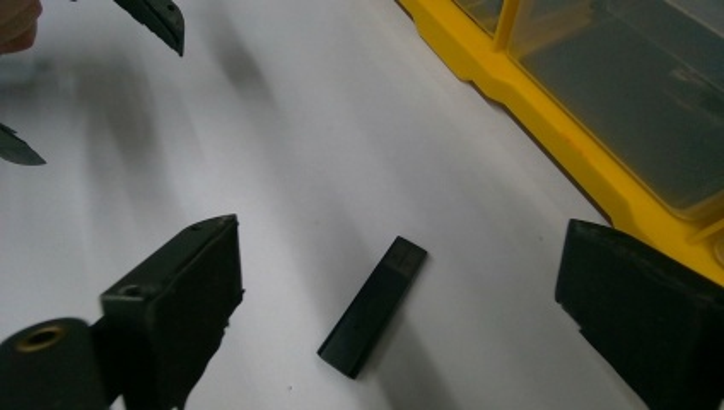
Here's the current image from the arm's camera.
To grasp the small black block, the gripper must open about 1.7cm.
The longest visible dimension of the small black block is 6.1cm.
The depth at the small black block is 15.4cm.
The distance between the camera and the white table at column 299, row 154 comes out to 20.6cm.
